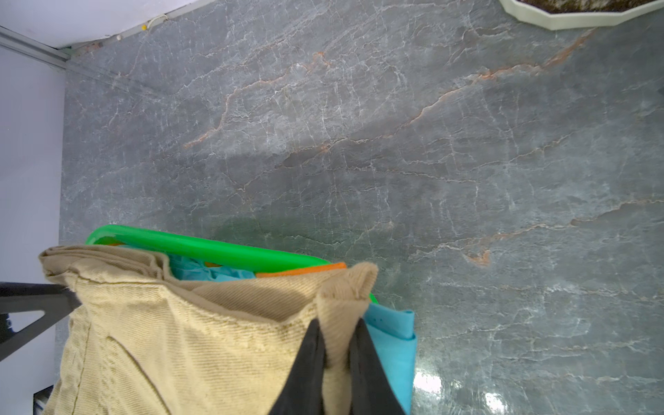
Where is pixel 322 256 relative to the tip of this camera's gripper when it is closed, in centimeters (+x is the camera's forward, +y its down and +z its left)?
(16.3, 0.5, 1.2)

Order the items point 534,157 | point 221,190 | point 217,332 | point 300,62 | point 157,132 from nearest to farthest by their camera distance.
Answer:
point 217,332 < point 534,157 < point 300,62 < point 221,190 < point 157,132

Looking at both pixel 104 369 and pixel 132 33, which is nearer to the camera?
pixel 104 369

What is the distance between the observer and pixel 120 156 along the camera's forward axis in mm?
414

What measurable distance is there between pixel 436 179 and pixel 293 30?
233mm

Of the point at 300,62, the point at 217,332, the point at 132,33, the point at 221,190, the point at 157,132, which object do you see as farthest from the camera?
the point at 132,33

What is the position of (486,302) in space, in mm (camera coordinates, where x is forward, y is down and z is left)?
(198, 79, -131)

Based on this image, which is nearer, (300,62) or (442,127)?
(442,127)

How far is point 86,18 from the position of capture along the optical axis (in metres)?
0.403

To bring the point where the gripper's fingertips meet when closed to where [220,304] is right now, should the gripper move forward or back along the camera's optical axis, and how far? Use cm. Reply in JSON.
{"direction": "forward", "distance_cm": 3.9}

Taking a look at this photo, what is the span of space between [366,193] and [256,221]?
145mm

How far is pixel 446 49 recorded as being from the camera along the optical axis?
0.701ft

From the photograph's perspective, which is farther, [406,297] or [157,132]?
[157,132]

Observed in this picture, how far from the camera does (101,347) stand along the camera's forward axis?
0.624ft

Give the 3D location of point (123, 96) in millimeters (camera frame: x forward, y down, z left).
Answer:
(415, -177, 374)

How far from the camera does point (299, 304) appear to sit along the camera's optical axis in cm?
11.5

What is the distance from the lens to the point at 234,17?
1.038 feet

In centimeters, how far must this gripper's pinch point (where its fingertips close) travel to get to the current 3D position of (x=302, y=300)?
2.6

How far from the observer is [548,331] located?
0.597 feet

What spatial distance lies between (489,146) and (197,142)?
1.184ft

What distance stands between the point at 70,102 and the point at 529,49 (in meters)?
0.786

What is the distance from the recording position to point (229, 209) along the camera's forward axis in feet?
1.022

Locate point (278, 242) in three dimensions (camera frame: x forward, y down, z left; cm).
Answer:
(28.0, 4.5, 6.5)

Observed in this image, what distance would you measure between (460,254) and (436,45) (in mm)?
181

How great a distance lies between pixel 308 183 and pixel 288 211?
0.040m

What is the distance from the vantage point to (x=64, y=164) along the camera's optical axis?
496 millimetres

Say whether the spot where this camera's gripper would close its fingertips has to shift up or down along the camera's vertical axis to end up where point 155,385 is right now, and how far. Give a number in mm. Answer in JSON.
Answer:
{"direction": "down", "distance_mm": 65}
